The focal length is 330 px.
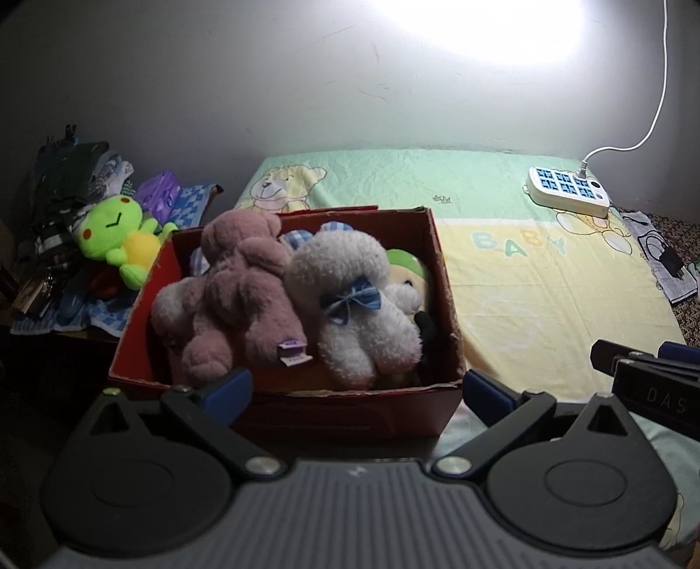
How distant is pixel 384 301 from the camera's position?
0.720ft

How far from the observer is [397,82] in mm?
537

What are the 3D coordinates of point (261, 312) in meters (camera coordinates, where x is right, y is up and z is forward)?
(-0.064, -0.013, 0.205)

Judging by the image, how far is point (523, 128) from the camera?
1.884 feet

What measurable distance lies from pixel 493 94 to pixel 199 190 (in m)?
0.65

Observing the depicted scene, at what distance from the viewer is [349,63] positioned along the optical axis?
51.0 cm

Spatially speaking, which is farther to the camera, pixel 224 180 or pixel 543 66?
pixel 224 180

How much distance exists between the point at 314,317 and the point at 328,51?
0.54 metres

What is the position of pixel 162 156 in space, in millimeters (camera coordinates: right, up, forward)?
(-500, 342, 662)

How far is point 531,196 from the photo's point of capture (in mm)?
507

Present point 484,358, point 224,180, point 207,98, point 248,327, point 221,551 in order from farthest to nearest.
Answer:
point 224,180, point 207,98, point 484,358, point 248,327, point 221,551

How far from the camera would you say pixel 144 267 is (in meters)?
0.43

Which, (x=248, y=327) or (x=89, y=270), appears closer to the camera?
(x=248, y=327)

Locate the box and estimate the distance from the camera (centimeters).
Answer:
(285, 407), 20.6 centimeters

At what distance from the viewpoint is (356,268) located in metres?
0.22

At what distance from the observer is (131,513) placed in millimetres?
37

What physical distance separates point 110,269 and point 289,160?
424 mm

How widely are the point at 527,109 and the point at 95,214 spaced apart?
83.8 centimetres
